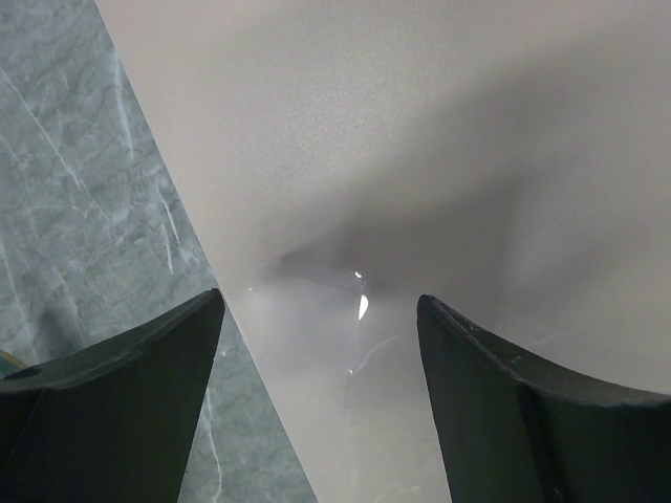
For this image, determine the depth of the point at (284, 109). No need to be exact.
165 mm

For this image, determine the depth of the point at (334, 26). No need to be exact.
152 mm

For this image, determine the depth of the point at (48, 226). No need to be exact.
205 mm

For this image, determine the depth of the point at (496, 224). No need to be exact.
161 mm

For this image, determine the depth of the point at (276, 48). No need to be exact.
159 mm

